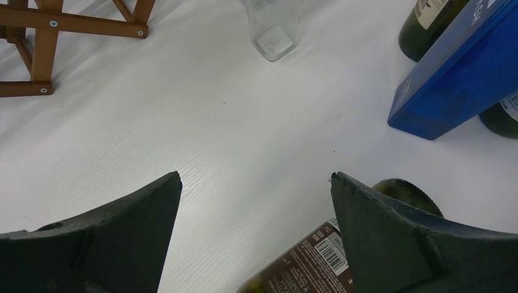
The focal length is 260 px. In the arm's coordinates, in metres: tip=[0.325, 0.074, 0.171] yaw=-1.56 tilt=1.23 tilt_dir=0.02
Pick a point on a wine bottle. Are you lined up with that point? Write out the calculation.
Wine bottle: pixel (499, 117)
Going straight down, the gripper lands at: (262, 209)
Gap right in the picture ~ 0.268 m
Gap up in the picture ~ 0.096 m
Picture right, in the arm's axes = (cos(yaw), sin(yaw)) = (cos(-1.56), sin(-1.56)) = (0.011, -1.000)
Picture up, in the arm's axes = (-sin(yaw), cos(yaw)) = (1.000, 0.011)
Move = gap right * picture right + gap up * picture up = 0.268 * (0.011, -1.000) + 0.096 * (1.000, 0.011) = (0.099, -0.267) m
New position = tip + move = (0.325, 0.074) + (0.099, -0.267) = (0.424, -0.193) m
Length of the move = sqrt(0.099**2 + (-0.267)**2) = 0.285 m
Lined up (within 0.02 m)? 0.285 >= 0.02, so no
